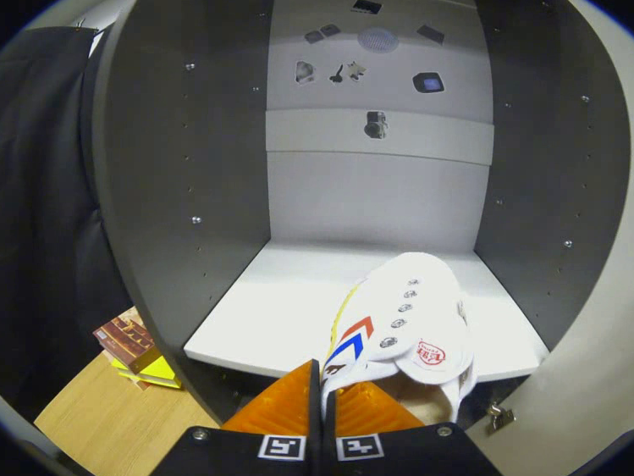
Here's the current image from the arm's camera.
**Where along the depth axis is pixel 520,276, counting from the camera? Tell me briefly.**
10.1 inches, roughly.

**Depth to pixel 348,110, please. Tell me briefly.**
Looks like 14.4 inches.

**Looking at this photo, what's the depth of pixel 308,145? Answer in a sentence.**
The depth is 15.6 inches.

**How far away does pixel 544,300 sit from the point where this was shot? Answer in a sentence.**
I'd estimate 7.8 inches.

